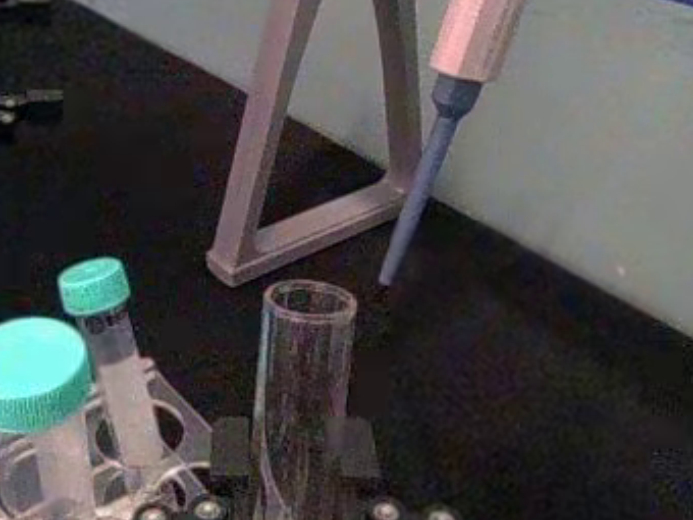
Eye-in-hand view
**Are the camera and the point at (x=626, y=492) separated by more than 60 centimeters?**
No.

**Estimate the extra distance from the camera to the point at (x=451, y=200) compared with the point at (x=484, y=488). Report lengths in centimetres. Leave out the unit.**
19.3

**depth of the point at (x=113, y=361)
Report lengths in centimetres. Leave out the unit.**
25.8

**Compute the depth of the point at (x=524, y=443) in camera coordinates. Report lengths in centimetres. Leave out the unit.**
38.6

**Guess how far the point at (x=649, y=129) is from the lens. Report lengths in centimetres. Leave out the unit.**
44.1

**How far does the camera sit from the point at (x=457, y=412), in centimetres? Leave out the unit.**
39.7

